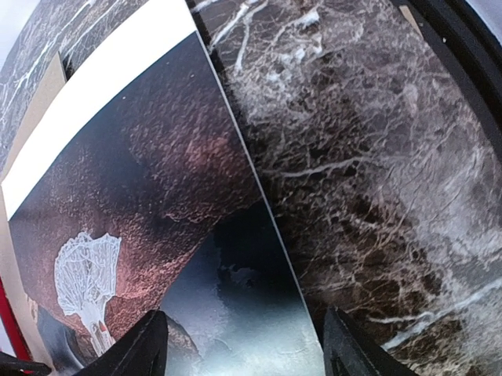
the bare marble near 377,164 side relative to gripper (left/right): right
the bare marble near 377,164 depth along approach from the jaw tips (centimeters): 2.2
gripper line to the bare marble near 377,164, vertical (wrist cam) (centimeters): 5.7 up
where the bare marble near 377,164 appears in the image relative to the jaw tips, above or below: above
